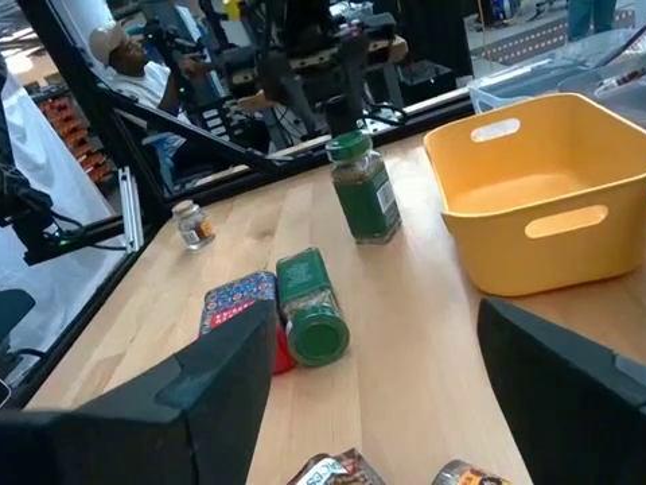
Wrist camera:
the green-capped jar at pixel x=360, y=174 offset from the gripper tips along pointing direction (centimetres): 29.6
